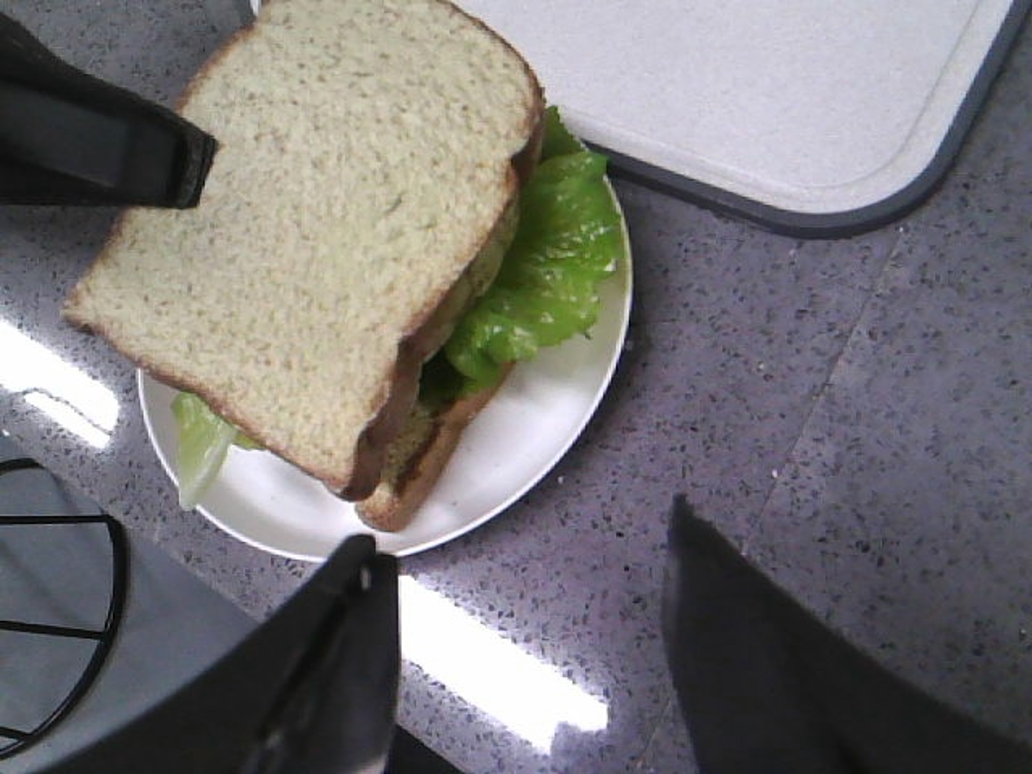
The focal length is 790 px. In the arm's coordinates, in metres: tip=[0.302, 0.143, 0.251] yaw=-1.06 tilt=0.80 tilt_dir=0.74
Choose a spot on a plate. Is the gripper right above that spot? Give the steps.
Plate: pixel (263, 500)
Spot straight below the gripper: (637, 654)
Offset right in the image ~ -0.125 m
Offset up in the image ~ 0.054 m
Image right, in the arm's axes = (cos(yaw), sin(yaw)) = (cos(-1.06), sin(-1.06)) = (0.489, -0.872)
Image up, in the arm's axes = (-sin(yaw), cos(yaw)) = (0.872, 0.489)
Move = offset right * image right + offset up * image up = -0.125 * (0.489, -0.872) + 0.054 * (0.872, 0.489) = (-0.014, 0.135) m
Target = tip + move = (0.302, 0.143) + (-0.014, 0.135) = (0.288, 0.278) m
Length of the move = sqrt((-0.014)**2 + 0.135**2) = 0.136 m
Lined up (within 0.02 m)? 0.136 >= 0.02, so no
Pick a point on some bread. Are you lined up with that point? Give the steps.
Bread: pixel (374, 124)
Spot straight below the gripper: (637, 654)
Offset right in the image ~ -0.057 m
Offset up in the image ~ 0.146 m
Image right, in the arm's axes = (cos(yaw), sin(yaw)) = (cos(-1.06), sin(-1.06)) = (0.489, -0.872)
Image up, in the arm's axes = (-sin(yaw), cos(yaw)) = (0.872, 0.489)
Move = offset right * image right + offset up * image up = -0.057 * (0.489, -0.872) + 0.146 * (0.872, 0.489) = (0.099, 0.121) m
Target = tip + move = (0.302, 0.143) + (0.099, 0.121) = (0.401, 0.264) m
Length of the move = sqrt(0.099**2 + 0.121**2) = 0.156 m
Lined up (within 0.02 m)? 0.156 >= 0.02, so no
